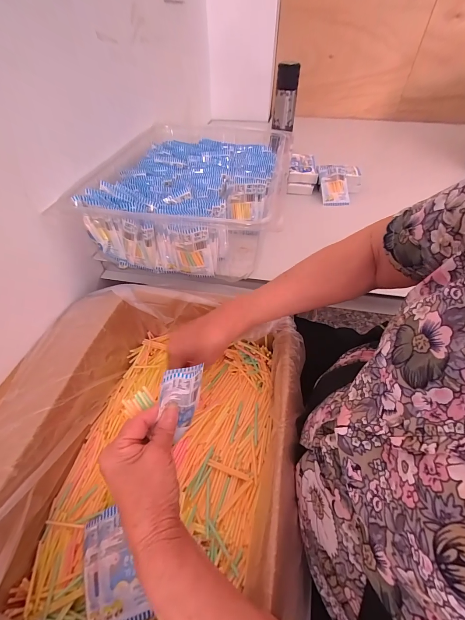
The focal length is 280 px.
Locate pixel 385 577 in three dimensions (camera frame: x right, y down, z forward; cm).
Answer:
(10.3, 18.0, 18.5)

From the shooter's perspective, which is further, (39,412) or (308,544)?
(39,412)

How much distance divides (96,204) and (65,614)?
519 millimetres

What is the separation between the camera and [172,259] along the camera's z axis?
0.473 meters

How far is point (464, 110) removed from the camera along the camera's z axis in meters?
1.173

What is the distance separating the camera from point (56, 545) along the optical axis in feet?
1.102

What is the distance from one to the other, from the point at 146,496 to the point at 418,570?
0.644ft

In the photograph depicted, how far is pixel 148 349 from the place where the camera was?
1.684ft

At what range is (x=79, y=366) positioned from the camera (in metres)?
0.362

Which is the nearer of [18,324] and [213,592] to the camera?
[213,592]

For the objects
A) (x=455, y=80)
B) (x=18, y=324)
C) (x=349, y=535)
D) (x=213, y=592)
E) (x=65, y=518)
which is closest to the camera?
(x=213, y=592)

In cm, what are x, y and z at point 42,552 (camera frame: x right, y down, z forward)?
(-23.2, 29.6, 33.5)

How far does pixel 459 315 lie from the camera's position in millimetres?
191

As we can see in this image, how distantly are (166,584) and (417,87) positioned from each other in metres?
1.610

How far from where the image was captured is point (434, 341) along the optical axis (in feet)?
0.658

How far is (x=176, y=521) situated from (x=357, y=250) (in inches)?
13.05

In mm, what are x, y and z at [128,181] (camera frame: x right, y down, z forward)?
(-197, -244, 524)

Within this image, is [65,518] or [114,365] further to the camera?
[114,365]

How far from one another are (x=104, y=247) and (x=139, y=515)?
0.392m

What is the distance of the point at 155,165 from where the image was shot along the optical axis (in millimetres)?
574

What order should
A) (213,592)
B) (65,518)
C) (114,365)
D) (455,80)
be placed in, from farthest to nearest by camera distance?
(455,80) > (114,365) > (65,518) > (213,592)

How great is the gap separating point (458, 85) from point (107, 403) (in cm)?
165.3

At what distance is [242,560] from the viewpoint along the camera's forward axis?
30.6 cm
